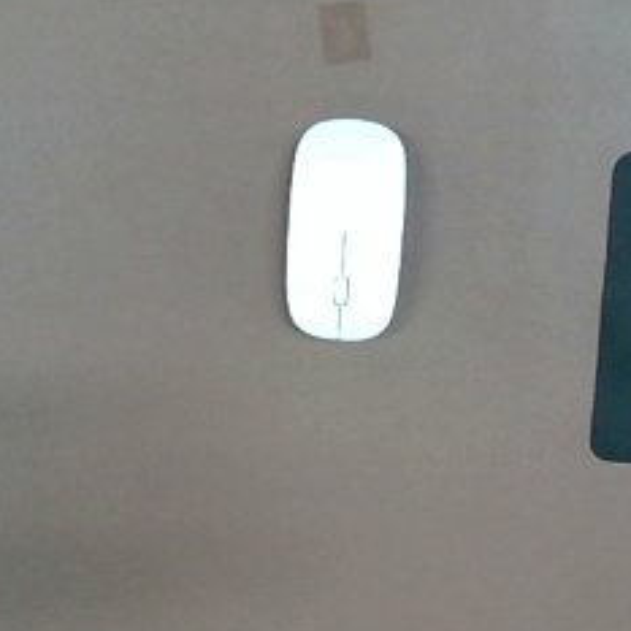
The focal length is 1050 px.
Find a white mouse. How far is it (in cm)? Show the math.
Position in the image: (350, 163)
Endpoints: (340, 340), (350, 121)
Size in the image = sqrt((350 - 340)**2 + (340 - 121)**2) = 219 px
True size ~ 11.1 cm
Depth = focal length * true size / size in the image = 1050 * 11.1 / 219 = 53.2 cm
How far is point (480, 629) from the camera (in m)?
0.575
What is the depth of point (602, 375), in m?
0.552
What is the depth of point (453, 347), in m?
0.554
